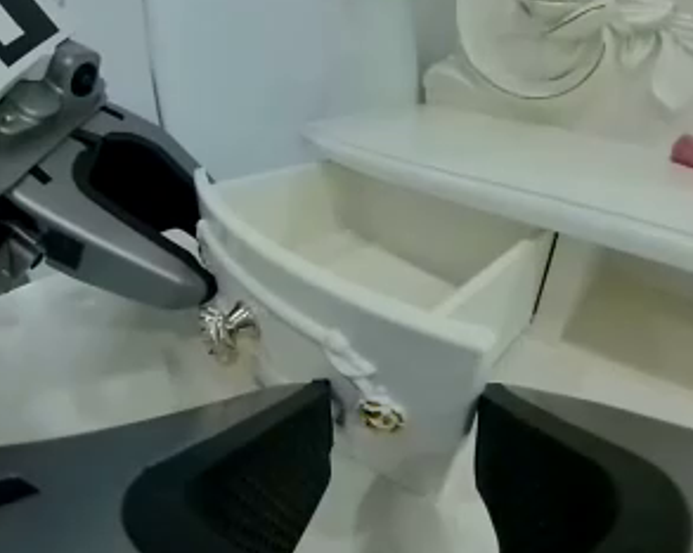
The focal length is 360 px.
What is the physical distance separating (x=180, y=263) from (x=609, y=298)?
0.236 meters

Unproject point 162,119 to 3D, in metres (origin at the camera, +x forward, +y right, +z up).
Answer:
(1.036, -0.606, 0.475)

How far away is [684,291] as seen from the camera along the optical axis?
0.534 ft

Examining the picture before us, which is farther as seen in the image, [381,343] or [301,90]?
[301,90]

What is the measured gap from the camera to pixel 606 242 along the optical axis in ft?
0.329

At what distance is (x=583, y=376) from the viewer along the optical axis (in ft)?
0.498

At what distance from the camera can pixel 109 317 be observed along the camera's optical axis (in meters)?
0.233

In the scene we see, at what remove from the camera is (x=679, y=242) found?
3.29 inches

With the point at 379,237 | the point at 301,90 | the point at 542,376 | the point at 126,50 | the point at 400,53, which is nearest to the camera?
the point at 542,376

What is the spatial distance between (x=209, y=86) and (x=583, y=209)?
2.567ft

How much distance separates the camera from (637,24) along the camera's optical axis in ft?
0.417

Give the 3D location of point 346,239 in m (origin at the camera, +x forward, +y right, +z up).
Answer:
(0.204, 0.000, 0.021)

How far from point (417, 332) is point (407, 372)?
0.015 m

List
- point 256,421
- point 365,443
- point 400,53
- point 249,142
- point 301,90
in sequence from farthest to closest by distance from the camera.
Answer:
point 249,142 → point 301,90 → point 400,53 → point 365,443 → point 256,421

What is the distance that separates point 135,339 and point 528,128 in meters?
0.283

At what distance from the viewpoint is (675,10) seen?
0.108 m

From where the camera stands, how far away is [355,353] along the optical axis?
10.4 cm

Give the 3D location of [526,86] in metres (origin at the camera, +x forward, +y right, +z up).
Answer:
(0.200, 0.121, 0.129)

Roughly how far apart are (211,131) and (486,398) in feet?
2.708

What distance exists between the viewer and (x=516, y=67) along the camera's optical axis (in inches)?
7.87

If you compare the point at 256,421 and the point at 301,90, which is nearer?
the point at 256,421

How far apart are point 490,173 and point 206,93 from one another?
2.492 feet

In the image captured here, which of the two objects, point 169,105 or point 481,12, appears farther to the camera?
point 169,105
